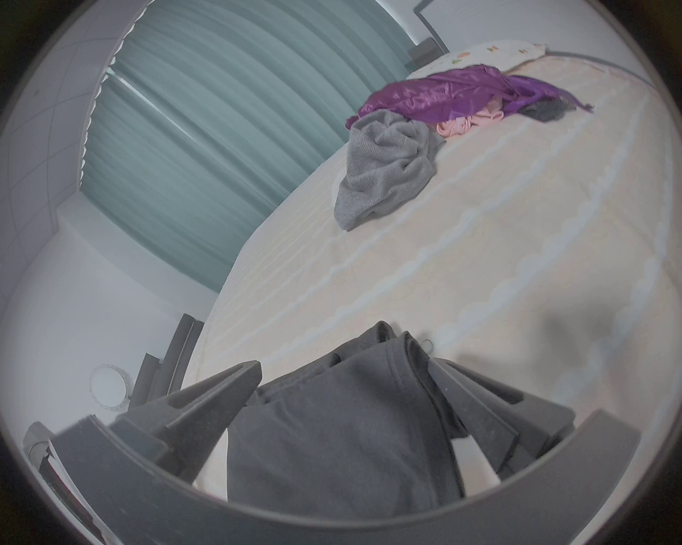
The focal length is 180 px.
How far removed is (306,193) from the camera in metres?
0.77

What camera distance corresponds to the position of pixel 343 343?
16.8cm

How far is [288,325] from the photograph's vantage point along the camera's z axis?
27.5 centimetres

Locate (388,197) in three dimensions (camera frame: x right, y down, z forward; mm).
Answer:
(63, -99, 229)

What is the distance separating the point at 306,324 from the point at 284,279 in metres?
0.17

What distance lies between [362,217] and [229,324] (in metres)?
0.50

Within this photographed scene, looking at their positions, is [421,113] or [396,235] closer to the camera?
[396,235]

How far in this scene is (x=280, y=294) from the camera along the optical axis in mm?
358

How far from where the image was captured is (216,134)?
40.71 inches

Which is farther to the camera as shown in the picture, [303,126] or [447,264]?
[303,126]

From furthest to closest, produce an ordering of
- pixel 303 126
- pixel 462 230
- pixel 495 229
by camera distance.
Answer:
pixel 303 126 > pixel 462 230 > pixel 495 229

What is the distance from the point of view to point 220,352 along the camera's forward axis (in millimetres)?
439

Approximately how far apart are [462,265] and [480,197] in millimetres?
88

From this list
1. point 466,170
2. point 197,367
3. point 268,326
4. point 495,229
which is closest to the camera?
point 495,229

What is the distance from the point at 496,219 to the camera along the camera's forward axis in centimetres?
13.4

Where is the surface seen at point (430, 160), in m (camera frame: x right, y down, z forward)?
(0.144, -0.179, 0.248)

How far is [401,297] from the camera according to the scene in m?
0.17

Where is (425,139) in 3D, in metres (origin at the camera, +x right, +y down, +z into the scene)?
(0.135, -0.211, 0.237)

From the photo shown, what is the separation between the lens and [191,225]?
1.54 metres

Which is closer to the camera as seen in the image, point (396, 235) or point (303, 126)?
point (396, 235)

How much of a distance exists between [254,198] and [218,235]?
0.60 m

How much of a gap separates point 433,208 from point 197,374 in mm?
822

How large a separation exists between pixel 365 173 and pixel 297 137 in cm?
130.8
